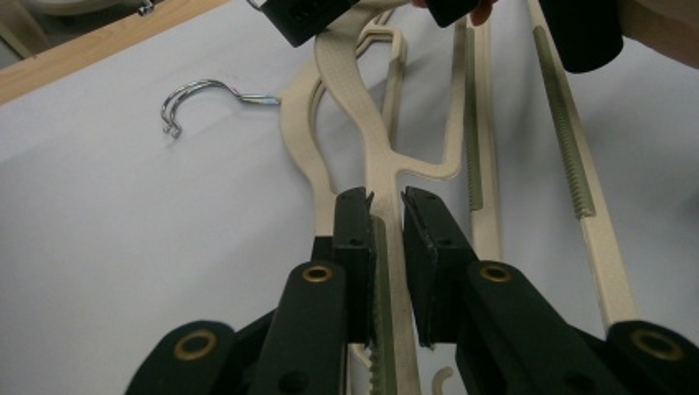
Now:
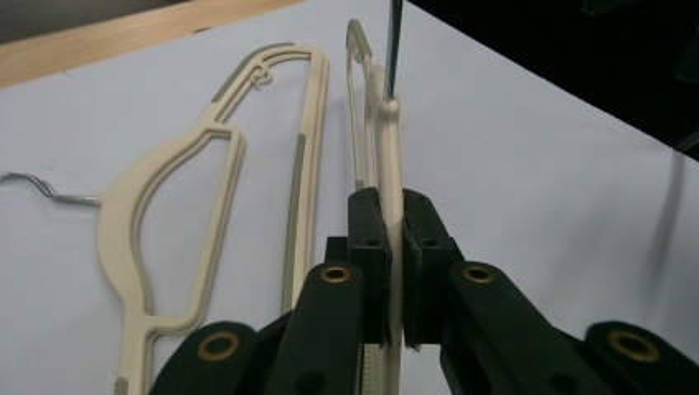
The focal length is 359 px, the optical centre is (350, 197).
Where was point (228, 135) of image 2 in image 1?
[389, 37]
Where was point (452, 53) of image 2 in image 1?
out of view
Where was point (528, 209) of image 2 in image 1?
out of view
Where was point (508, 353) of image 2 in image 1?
on the gripper
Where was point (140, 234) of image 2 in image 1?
[317, 127]
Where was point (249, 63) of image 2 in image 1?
out of view
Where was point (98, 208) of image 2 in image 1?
[278, 107]
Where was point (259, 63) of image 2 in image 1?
out of view
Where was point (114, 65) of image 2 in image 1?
out of view
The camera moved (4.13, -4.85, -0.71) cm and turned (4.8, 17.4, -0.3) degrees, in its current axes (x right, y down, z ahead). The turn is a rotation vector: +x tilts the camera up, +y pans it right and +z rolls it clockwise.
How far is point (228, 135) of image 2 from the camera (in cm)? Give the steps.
Same point in image 1: (389, 37)
Lens distortion: small
With the camera's turn undone = (389, 37) rotated by (-4.8, -17.4, 0.3) degrees = (280, 70)
Shift in y = 70 - 135 = -65 px
Pixels from centre = 70 - 197 = -127 px
Depth = (focal length * move down - pixels from centre * move ahead) / shift = (359 * (-4.85) - (-127) * (-0.71)) / (-65) = (-1741.15 - 90.17) / (-65) = -1831.32 / (-65) = 28.2 cm
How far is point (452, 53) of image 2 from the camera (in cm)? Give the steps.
Same point in image 1: out of view, so can't triangulate
Depth ~ 41.5 cm
